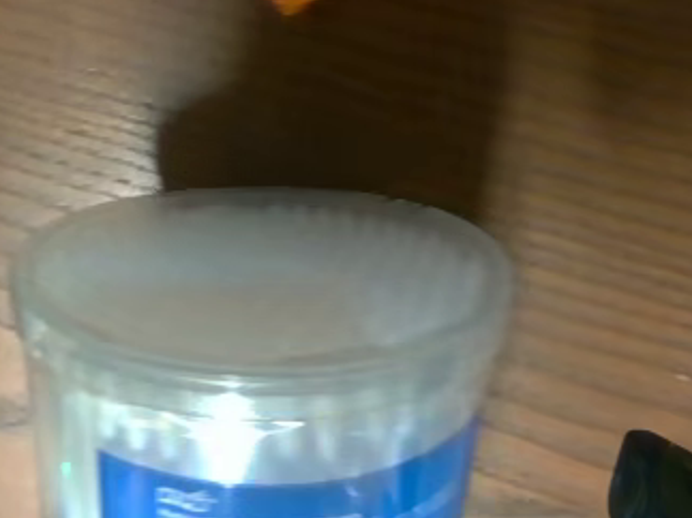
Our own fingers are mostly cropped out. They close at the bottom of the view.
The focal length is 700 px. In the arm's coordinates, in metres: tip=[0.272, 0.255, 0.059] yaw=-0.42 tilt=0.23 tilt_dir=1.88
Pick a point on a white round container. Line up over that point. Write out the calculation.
White round container: pixel (266, 516)
Going straight down, the gripper lands at: (247, 500)
Error right in the image ≈ 0.003 m
Error up in the image ≈ -0.002 m
Image right, in the arm's axes = (cos(yaw), sin(yaw)) = (cos(-0.42), sin(-0.42)) = (0.913, -0.408)
Image up, in the arm's axes = (-sin(yaw), cos(yaw)) = (0.408, 0.913)
Move = error right · image right + error up · image up = 0.003 · (0.913, -0.408) + (-0.002) · (0.408, 0.913) = (0.002, -0.003) m
Goal = tip + move = (0.272, 0.255) + (0.002, -0.003) = (0.274, 0.252) m
Distance to move = √(0.002² + (-0.003)²) = 0.004 m
Lined up to begin with (within 0.02 m)? 0.004 < 0.02, so yes
